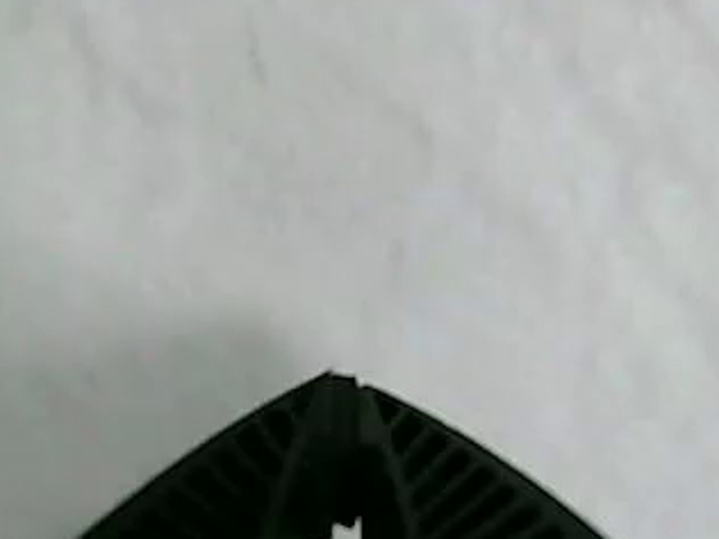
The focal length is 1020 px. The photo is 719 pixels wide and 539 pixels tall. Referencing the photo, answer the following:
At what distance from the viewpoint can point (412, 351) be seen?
0.13m

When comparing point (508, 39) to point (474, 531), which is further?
point (508, 39)

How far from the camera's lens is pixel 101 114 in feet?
0.46

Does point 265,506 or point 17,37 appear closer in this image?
point 265,506

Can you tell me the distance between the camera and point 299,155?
0.14 meters

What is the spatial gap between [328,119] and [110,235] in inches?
1.29

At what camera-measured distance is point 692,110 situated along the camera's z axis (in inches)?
5.38

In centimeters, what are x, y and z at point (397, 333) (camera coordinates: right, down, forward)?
(0.5, 0.8, 13.5)

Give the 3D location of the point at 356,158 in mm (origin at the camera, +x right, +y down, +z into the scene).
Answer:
(0, -15, 137)

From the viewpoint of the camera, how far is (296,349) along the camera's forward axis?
0.14 meters

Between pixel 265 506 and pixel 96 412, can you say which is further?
pixel 96 412

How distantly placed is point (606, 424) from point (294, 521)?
47 mm

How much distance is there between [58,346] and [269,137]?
39 millimetres

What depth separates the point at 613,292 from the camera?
5.30 inches

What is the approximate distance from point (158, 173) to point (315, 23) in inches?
1.15

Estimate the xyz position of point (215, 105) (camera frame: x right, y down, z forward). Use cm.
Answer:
(-1.9, -2.2, 13.9)

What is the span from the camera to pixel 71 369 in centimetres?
13.6

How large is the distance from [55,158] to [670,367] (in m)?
0.09

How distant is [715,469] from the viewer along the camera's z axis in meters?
0.13

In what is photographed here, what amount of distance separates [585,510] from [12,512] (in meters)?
0.07

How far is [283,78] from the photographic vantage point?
0.456ft
